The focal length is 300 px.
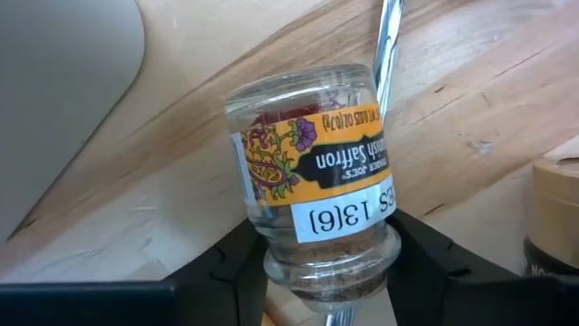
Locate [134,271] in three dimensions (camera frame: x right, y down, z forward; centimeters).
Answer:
(-6.2, 4.3, 11.8)

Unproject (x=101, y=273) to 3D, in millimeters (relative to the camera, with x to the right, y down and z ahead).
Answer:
(-75, 44, 119)

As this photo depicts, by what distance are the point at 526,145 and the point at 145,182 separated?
0.138m

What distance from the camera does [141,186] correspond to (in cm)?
11.1

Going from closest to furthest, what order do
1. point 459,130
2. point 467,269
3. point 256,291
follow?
point 467,269 → point 256,291 → point 459,130

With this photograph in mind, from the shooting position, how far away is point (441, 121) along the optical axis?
103 millimetres

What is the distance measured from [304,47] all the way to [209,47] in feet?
0.106

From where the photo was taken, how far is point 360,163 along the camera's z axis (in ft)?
0.224

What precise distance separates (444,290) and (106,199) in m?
0.115

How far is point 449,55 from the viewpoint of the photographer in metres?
0.099

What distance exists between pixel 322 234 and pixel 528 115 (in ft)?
0.291

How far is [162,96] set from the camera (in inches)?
4.15

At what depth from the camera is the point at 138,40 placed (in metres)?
0.101

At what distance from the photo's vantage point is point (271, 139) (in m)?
0.067

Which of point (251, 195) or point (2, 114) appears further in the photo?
point (2, 114)

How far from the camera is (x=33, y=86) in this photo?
0.105 m

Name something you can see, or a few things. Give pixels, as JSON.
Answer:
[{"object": "small glass saffron jar", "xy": [314, 186]}]

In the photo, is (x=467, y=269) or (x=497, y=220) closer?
(x=467, y=269)
